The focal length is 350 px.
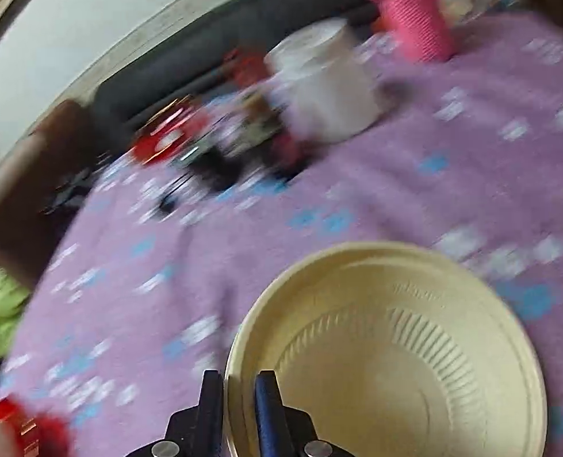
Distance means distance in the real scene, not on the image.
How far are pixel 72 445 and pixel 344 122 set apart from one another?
0.427 metres

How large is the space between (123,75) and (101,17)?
0.366 metres

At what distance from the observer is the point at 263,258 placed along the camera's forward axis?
30.1cm

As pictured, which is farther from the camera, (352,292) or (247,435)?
(352,292)

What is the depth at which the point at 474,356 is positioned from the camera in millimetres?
136

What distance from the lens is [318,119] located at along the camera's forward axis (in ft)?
1.176

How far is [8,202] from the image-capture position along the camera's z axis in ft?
3.768

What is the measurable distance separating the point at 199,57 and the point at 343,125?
3.972 feet

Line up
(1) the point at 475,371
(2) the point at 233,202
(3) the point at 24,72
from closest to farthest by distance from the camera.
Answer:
(1) the point at 475,371
(2) the point at 233,202
(3) the point at 24,72

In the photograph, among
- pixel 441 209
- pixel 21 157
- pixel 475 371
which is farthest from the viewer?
pixel 21 157

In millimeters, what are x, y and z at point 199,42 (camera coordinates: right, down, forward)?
(-306, -792, 1303)

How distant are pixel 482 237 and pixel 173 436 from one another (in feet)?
0.741

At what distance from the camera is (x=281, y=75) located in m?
0.339

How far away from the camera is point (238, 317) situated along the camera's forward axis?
0.884ft

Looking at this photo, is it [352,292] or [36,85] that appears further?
[36,85]

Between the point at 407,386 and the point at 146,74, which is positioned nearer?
the point at 407,386

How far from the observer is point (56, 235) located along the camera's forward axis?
1337 mm

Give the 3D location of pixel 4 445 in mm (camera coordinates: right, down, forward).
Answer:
(-256, 193, 204)

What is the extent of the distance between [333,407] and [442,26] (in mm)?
442

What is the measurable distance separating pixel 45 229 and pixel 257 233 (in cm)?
139.4

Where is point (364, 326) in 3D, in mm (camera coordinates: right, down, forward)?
(40, 45, 159)

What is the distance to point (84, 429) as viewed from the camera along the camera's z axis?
25.7cm

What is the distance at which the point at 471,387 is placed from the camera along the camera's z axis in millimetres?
132
